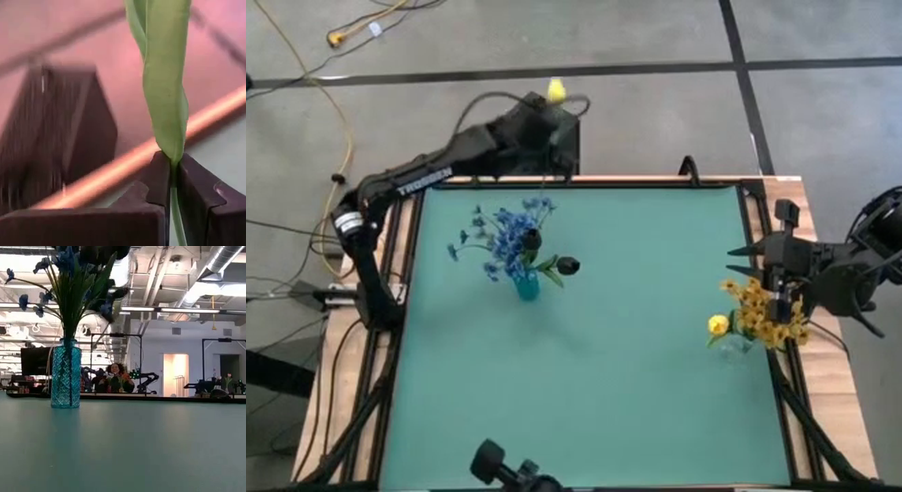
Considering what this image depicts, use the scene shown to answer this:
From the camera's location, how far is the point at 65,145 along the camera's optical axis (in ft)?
2.183

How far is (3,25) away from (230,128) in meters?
1.979

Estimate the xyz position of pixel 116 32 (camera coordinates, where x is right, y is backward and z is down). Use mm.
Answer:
(-43, -1636, -660)

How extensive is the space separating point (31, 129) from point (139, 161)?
0.471 m

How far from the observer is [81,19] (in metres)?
1.740

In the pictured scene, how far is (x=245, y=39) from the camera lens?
140.9 centimetres

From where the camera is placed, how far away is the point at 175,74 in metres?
0.082

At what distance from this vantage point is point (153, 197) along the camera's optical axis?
0.206ft

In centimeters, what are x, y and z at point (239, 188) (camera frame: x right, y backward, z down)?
(17.0, -30.3, 9.6)

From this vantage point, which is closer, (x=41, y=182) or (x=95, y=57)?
(x=41, y=182)

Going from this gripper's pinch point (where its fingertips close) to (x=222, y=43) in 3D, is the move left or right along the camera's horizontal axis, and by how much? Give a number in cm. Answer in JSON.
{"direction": "right", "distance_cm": 64.5}

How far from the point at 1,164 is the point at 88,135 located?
254 mm

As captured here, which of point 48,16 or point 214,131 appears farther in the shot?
point 48,16

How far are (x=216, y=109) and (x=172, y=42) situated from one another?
30.7 cm

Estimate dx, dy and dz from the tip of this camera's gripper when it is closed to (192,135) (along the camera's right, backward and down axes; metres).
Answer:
(0.083, -0.228, -0.001)

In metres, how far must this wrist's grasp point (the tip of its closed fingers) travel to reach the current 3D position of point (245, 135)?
0.284

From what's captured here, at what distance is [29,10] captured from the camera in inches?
73.06

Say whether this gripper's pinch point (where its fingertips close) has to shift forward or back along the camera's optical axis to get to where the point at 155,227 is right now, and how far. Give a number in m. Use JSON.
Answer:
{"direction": "back", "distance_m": 0.072}

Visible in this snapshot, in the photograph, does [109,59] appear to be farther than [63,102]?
Yes

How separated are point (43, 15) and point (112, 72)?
811 mm

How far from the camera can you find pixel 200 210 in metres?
0.062

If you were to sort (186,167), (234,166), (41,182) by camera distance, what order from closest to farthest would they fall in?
(186,167) → (234,166) → (41,182)

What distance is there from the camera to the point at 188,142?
0.333 m

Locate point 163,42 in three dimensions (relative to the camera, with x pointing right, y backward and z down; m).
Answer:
(0.015, -0.081, -0.030)

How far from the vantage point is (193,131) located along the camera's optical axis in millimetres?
336

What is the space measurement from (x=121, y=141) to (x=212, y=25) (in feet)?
3.427

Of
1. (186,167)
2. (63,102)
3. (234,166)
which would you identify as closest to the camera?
(186,167)
